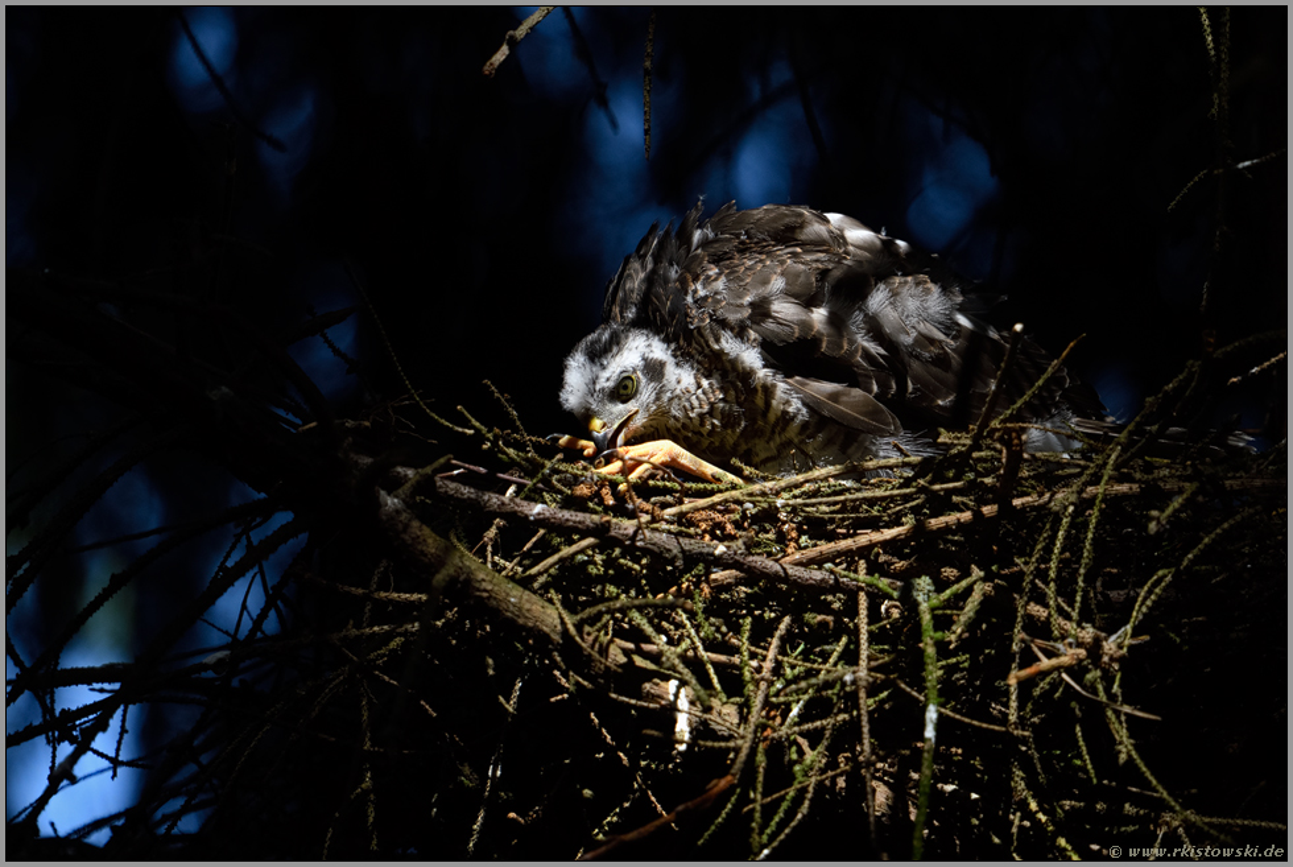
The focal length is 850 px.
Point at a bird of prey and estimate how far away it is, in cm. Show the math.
Position in the image: (794, 350)
Edge pixels: (577, 346), (1095, 397)
Apparent size = √((1095 − 577)² + (397 − 346)²) = 521 px
Physical size ≈ 18.0 cm
Distance from the camera = focal length × physical size ÷ apparent size = 850 × 18.0 ÷ 521 = 29.4 cm
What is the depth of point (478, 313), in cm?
31.2
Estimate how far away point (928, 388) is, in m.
0.287
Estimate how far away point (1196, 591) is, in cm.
18.2
